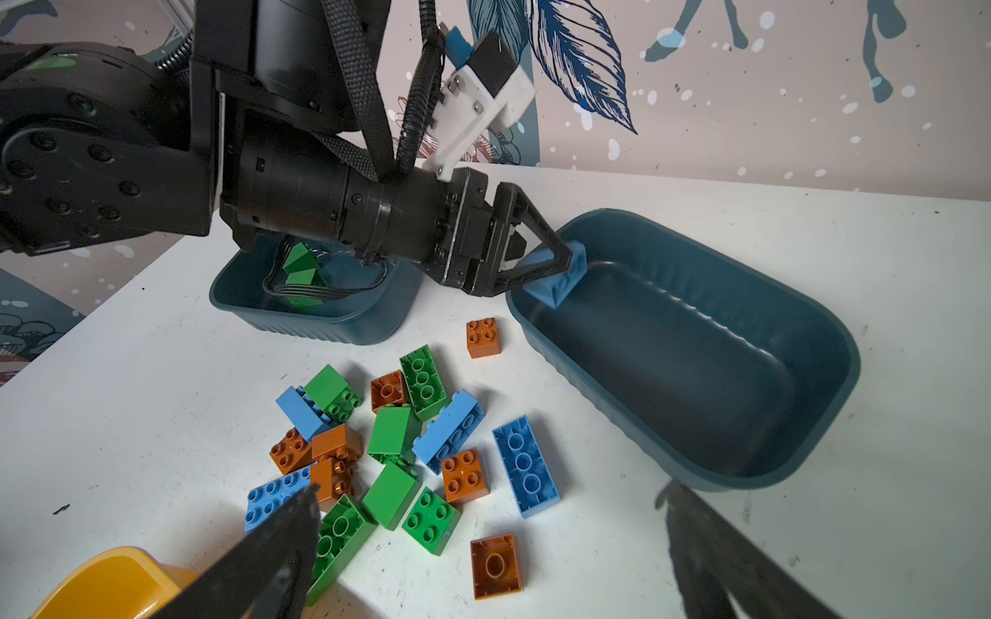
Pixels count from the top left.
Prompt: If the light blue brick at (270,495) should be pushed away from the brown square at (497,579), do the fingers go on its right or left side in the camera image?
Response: right

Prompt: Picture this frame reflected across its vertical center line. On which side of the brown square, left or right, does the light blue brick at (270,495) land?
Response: right

